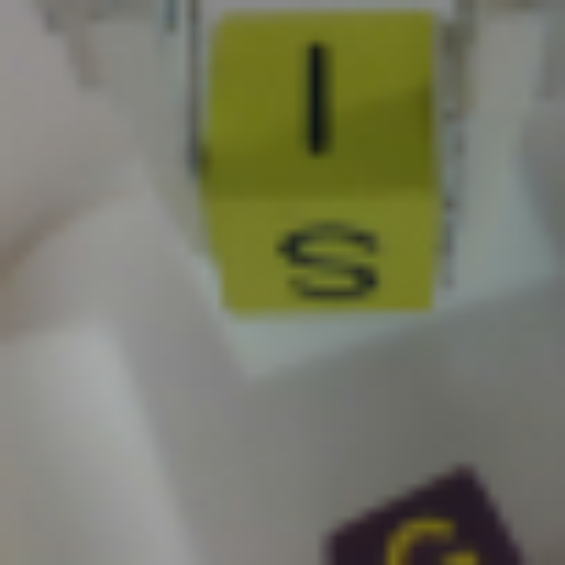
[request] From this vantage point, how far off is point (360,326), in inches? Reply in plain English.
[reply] In camera coordinates, point (360,326) has a depth of 11.5in.
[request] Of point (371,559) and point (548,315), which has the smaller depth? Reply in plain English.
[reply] The nearer to the camera, of point (371,559) and point (548,315), is point (371,559).
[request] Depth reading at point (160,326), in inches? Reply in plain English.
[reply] The range from the camera to point (160,326) is 11.5in.
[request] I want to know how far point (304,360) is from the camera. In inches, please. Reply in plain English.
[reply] Point (304,360) lies at roughly 11.3in from the camera.
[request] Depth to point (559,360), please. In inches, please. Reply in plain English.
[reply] From where the picture was taken, point (559,360) is about 11.4in away.
